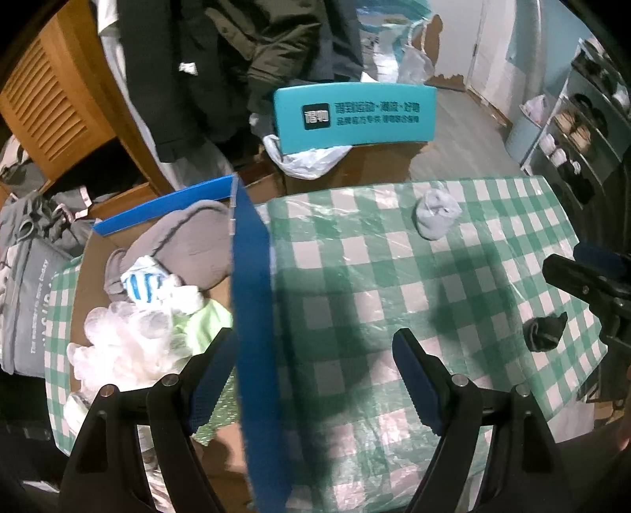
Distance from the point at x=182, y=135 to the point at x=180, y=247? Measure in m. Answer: 0.34
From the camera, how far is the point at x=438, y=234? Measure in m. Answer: 0.28
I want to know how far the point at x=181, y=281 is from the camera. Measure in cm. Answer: 24
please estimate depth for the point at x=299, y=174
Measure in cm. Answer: 46
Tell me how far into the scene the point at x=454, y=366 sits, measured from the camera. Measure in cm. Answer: 23
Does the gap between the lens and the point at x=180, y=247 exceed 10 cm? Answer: yes
